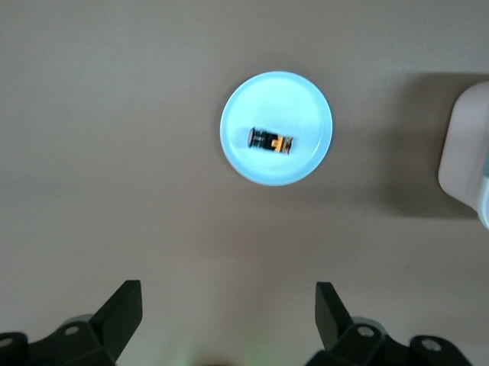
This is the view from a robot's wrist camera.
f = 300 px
Question: Can I get the width of the light blue plate?
Answer: 18.7 centimetres

Question: How far does the camera sit from the light blue plate?
Answer: 49.1 centimetres

